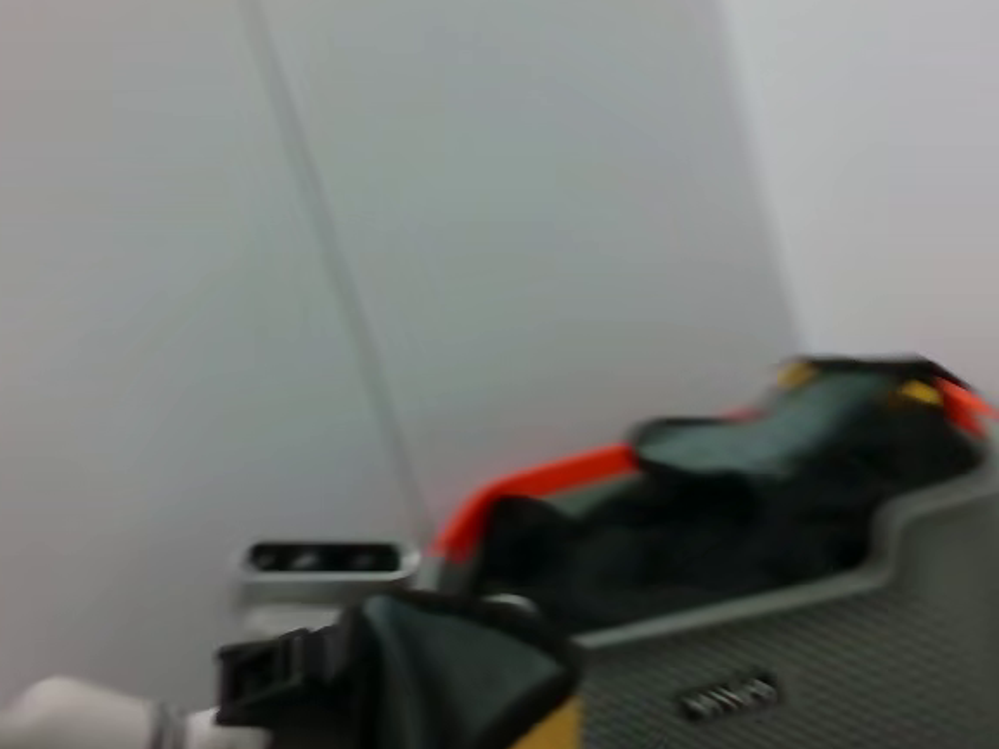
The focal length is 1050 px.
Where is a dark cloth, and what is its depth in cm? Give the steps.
Position in the image: (689, 538)
Endpoints: (503, 593), (944, 418)
Size in the image = √((944 − 503)² + (593 − 418)²) = 474 px
Physical size ≈ 33.2 cm
Depth = focal length × physical size ÷ size in the image = 1050 × 33.2 ÷ 474 = 73.5 cm
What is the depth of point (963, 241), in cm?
76.2
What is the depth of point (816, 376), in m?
0.778
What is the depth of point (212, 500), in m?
0.836
